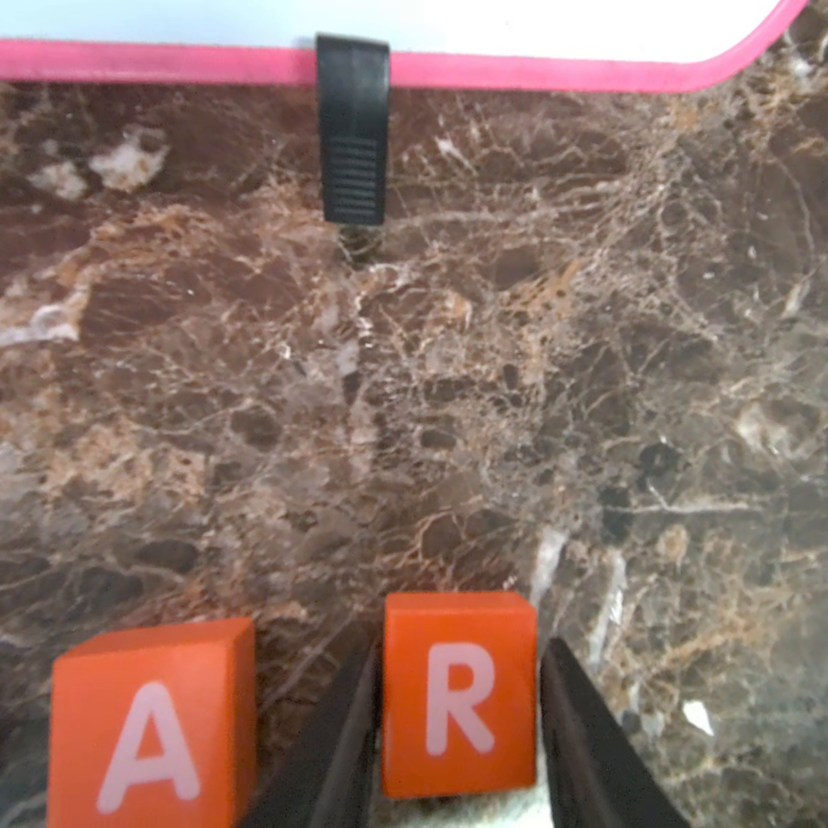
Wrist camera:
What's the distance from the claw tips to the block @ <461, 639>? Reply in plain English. It measures 0.5 in.
